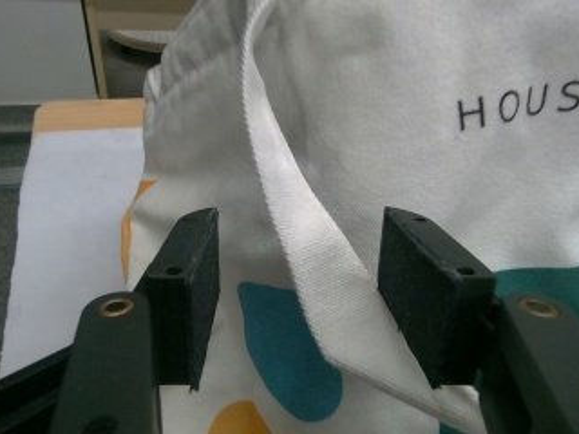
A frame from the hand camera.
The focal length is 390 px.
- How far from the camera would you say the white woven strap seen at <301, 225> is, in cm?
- The camera is 9.7 cm from the white woven strap seen at <301, 225>.
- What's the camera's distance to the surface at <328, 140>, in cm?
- Approximately 12.9 cm.
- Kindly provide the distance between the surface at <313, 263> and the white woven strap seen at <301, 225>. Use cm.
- About 1.0 cm.
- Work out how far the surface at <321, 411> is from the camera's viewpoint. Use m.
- The depth is 0.156 m.
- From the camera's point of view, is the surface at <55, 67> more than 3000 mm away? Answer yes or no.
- No
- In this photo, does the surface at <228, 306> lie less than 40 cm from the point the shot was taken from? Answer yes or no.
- Yes
